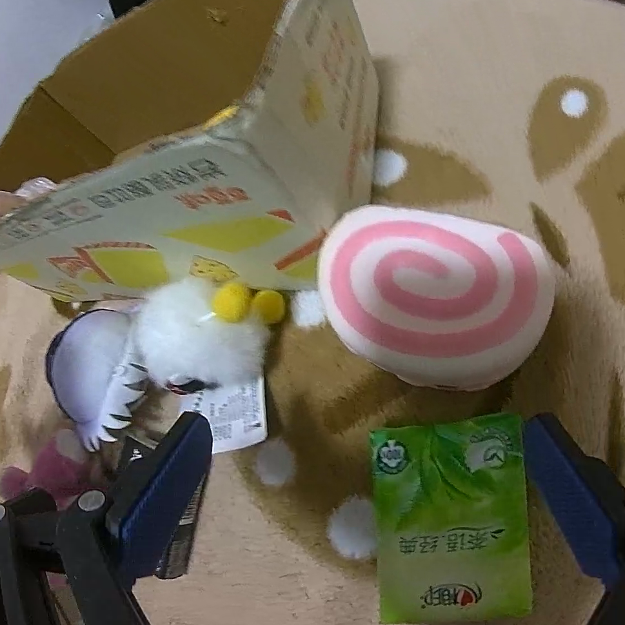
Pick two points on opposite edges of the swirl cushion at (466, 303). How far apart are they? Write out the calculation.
Real span ~ 7.5 cm
Edge pixels: (318, 284), (550, 315)
Span in pixels = sqrt((550 - 318)**2 + (315 - 284)**2) = 234 px
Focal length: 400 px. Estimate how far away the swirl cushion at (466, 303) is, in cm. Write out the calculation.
Distance = focal length * real span / span in pixels = 400 * 7.5 / 234 = 12.8 cm
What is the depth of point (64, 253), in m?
0.155
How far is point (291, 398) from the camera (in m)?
0.175
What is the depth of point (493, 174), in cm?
18.9
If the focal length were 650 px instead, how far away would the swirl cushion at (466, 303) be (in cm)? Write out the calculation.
Distance = focal length * real span / span in pixels = 650 * 7.5 / 234 = 20.8 cm
